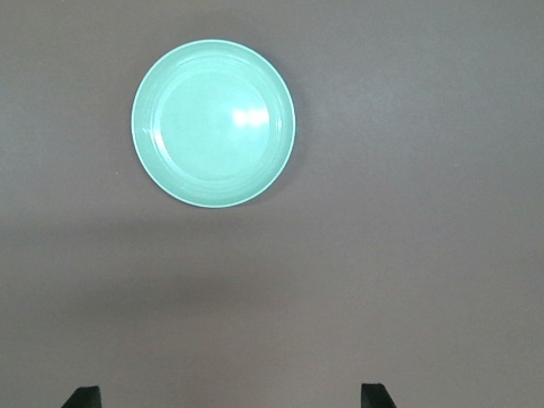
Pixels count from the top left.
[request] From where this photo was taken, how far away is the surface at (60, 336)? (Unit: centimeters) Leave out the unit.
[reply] 59.1
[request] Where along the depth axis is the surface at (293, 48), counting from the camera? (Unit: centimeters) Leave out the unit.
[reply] 54.8
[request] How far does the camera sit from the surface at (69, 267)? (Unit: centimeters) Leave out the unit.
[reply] 57.9
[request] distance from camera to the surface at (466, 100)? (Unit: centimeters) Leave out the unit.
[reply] 55.5
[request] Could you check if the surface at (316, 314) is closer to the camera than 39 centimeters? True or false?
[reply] False
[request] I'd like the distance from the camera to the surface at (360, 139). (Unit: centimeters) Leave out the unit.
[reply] 56.0
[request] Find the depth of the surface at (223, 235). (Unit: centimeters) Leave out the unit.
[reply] 57.4
